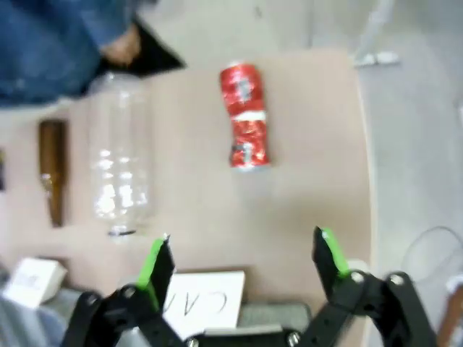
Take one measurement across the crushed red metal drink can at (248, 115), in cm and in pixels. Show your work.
True size ≈ 4.2 cm
Endpoints: (231, 118), (265, 114)
Size in pixels = √((265 − 231)² + (118 − 114)²) = 34 px
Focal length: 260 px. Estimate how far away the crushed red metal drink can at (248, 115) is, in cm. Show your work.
Distance from the camera = focal length × true size ÷ size in pixels = 260 × 4.2 ÷ 34 = 32.1 cm
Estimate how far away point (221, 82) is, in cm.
31.7
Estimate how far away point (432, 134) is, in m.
1.019
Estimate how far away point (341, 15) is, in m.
1.111
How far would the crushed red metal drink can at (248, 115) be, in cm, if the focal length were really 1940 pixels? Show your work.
Distance from the camera = focal length × true size ÷ size in pixels = 1940 × 4.2 ÷ 34 = 239.6 cm
